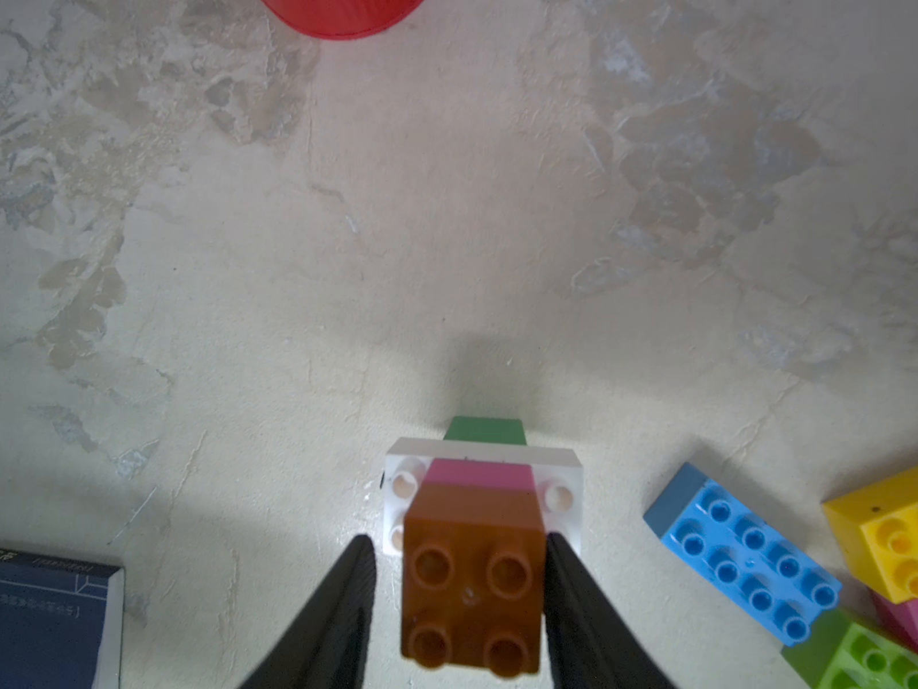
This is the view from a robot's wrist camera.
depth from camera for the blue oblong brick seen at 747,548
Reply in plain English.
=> That's 152 mm.
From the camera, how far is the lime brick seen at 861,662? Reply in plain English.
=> Its depth is about 150 mm.
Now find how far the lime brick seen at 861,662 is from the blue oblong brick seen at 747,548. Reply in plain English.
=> roughly 59 mm
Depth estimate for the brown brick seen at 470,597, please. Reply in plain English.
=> Depth: 84 mm.
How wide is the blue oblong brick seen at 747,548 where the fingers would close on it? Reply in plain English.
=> Maybe 31 mm.
